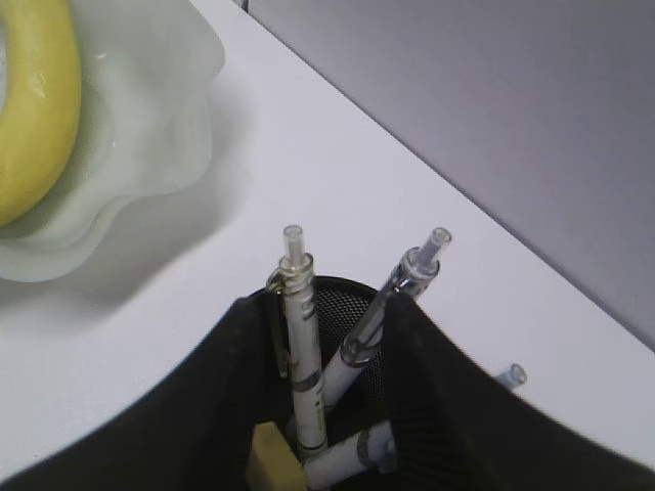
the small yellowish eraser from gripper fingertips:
8 cm.
